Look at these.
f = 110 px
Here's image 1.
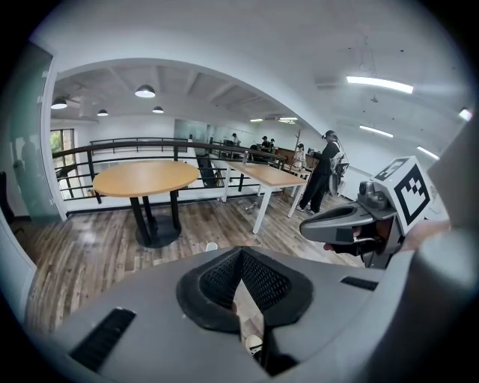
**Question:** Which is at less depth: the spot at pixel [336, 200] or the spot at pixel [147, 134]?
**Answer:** the spot at pixel [336, 200]

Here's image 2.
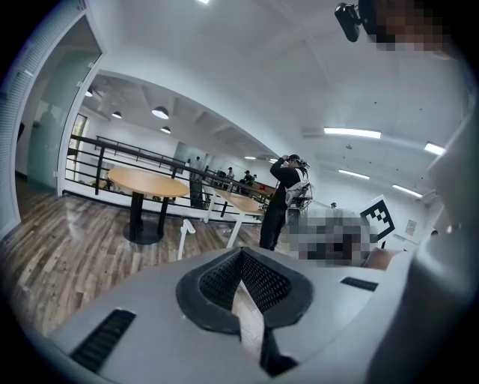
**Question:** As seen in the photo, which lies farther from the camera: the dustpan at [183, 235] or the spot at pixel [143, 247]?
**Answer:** the spot at pixel [143, 247]

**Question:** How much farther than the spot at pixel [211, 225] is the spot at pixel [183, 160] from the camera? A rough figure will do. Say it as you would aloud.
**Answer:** four hundred ninety-nine centimetres

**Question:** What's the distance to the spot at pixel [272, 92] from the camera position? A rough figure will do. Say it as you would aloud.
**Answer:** two hundred seventeen centimetres

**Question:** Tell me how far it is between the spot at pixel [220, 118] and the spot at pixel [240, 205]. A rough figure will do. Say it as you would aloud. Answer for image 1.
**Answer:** seven hundred eight centimetres

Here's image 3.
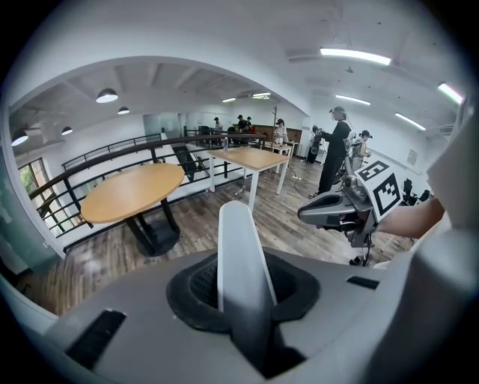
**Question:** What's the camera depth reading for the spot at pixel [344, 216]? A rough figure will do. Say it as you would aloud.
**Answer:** fifteen centimetres

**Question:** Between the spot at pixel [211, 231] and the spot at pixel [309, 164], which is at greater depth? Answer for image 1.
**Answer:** the spot at pixel [309, 164]

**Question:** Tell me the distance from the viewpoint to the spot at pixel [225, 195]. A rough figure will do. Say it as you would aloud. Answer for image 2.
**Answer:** two hundred one centimetres

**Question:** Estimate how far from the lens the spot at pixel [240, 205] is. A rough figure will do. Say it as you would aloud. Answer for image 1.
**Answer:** two hundred ten centimetres

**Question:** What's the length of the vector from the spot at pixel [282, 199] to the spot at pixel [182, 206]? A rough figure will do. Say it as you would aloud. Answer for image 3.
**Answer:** one hundred seventy-eight centimetres

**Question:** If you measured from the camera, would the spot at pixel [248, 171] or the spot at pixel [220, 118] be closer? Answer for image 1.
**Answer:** the spot at pixel [248, 171]

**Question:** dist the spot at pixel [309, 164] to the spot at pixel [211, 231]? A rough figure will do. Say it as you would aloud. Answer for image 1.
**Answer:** six hundred thirty centimetres

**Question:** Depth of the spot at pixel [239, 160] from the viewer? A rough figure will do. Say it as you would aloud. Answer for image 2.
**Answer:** eight hundred twelve centimetres

